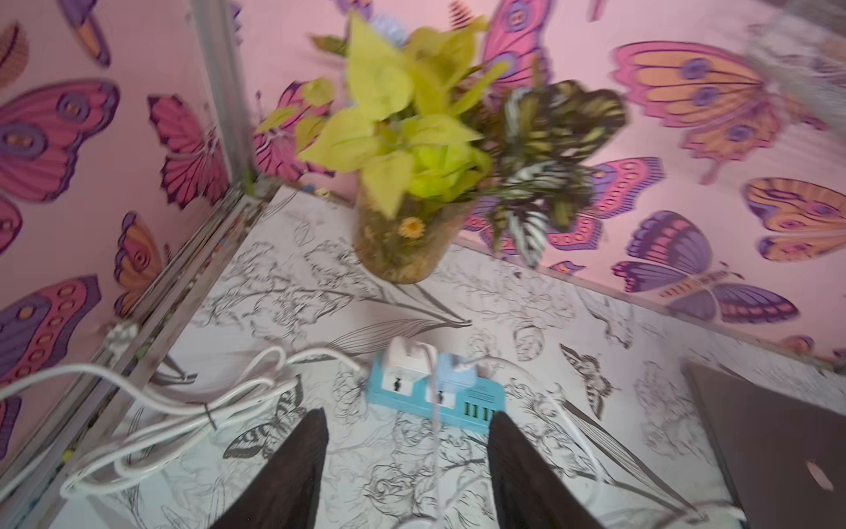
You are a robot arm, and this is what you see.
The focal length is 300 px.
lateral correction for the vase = Left by 1.0 centimeters
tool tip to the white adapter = 21.0 centimeters
